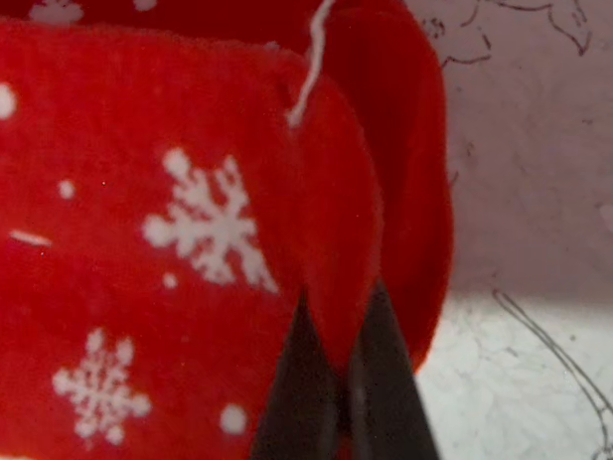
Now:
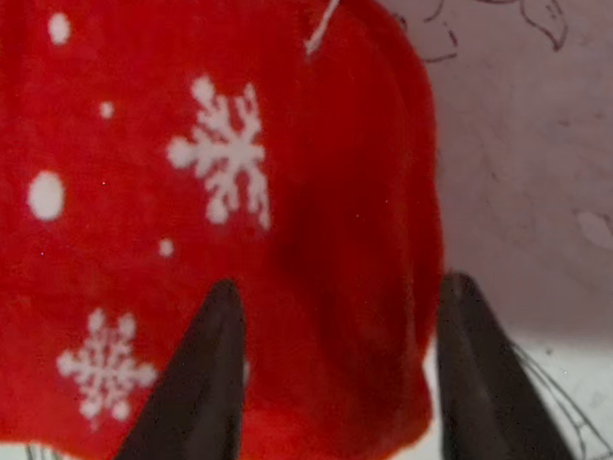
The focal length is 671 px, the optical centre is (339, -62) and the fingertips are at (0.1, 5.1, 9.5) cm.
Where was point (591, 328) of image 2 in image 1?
[612, 315]
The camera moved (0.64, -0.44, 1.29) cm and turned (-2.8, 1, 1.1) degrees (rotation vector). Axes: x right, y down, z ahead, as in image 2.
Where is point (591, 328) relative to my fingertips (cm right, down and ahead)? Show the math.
Same point in image 1: (612, 315)
Lens distortion: small
Corrected for the turn = (612, 315) rotated by (2.8, -1, -1.1) degrees = (598, 266)
Parallax in y = 266 - 328 = -62 px
Pixels from centre = 266 - (-62) = 328 px
Depth = (focal length · move down - pixels from centre · move ahead) / parallax = (671 · (-0.44) - 328 · 1.29) / (-62) = (-295.24 - 423.12) / (-62) = -718.36 / (-62) = 11.6 cm
Right of the camera ≈ 4.4 cm
Down from the camera ≈ 6.3 cm
From the fingertips = (right, down, depth) - fingertips = (4.4, 6.3, 11.6) - (0.1, 5.1, 9.5) = (4.3, 1.2, 2.1) cm
Would the fingertips close on that exact spot? no
